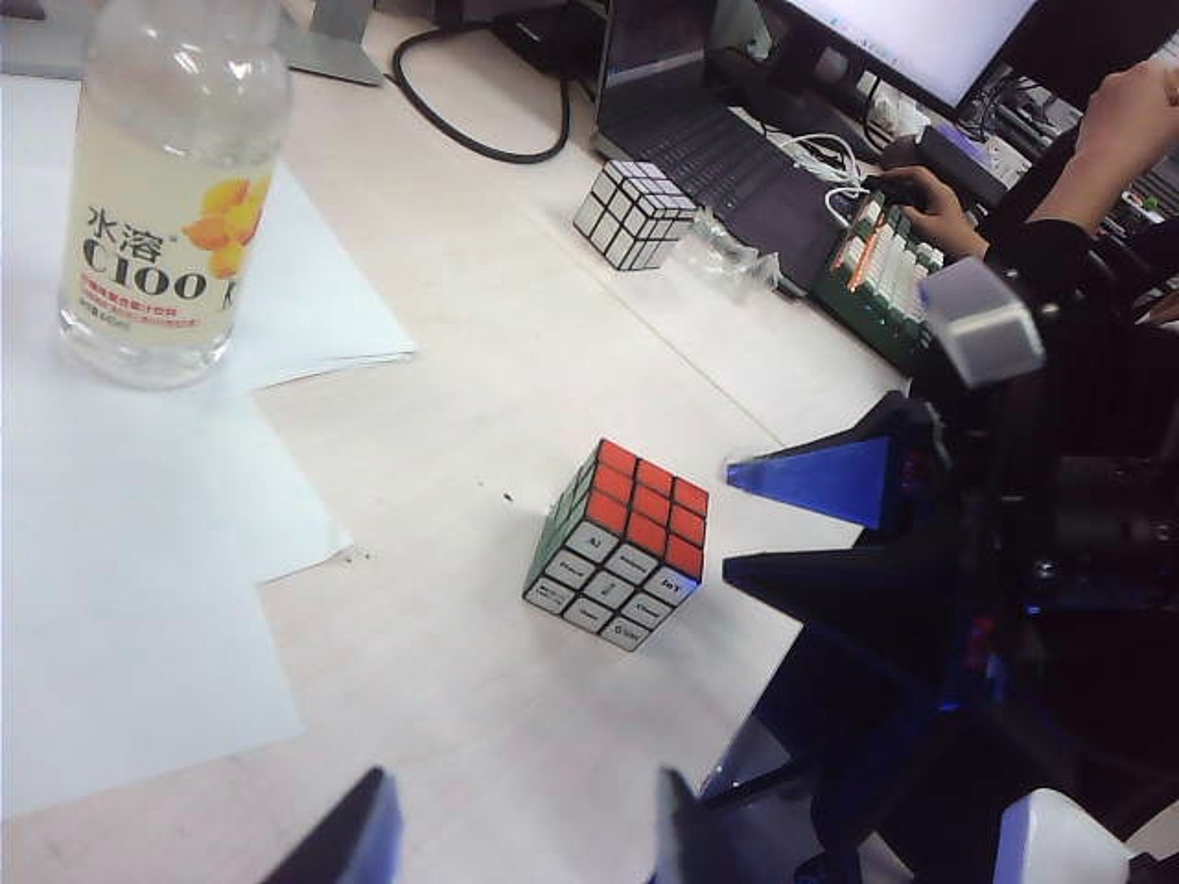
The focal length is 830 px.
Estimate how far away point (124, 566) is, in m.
0.28
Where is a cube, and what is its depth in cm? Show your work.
Location: (619, 551)
Endpoints: (584, 629), (664, 469)
Size in pixels = √((664 − 584)² + (629 − 469)²) = 179 px
True size ≈ 7.9 cm
Distance = focal length × true size ÷ size in pixels = 830 × 7.9 ÷ 179 = 36.6 cm
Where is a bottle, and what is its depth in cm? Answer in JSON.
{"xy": [186, 83], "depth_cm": 26.2}
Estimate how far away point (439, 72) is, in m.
0.71
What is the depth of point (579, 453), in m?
0.45
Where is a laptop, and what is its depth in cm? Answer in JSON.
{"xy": [660, 118], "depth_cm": 87.2}
